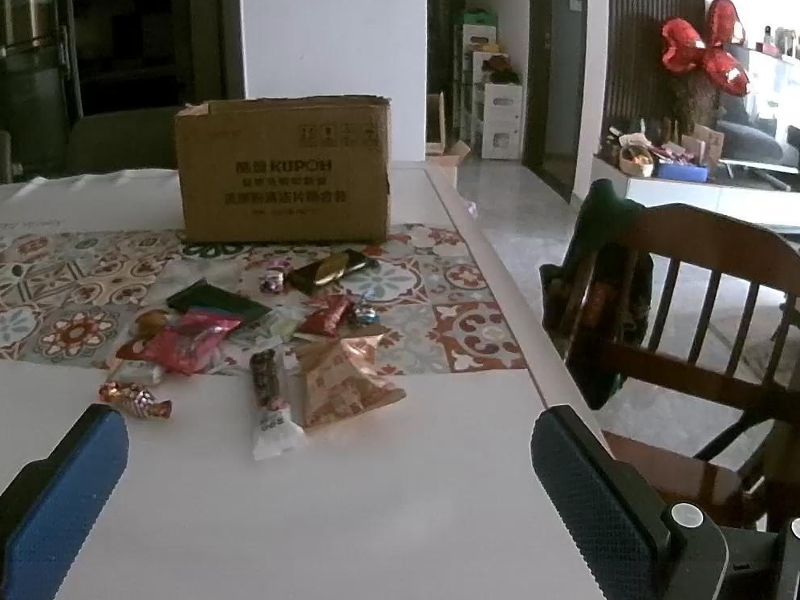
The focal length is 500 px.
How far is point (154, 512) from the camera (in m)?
0.241
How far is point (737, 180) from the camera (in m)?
2.019
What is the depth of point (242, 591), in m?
0.201
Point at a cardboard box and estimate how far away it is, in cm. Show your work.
Pixel: (266, 169)
Edge pixels: (179, 171), (387, 167)
Apparent size = √((387 - 179)² + (171 - 167)²) = 208 px
Real size ≈ 22.5 cm
Distance from the camera = focal length · real size / apparent size = 500 · 22.5 / 208 = 54.1 cm
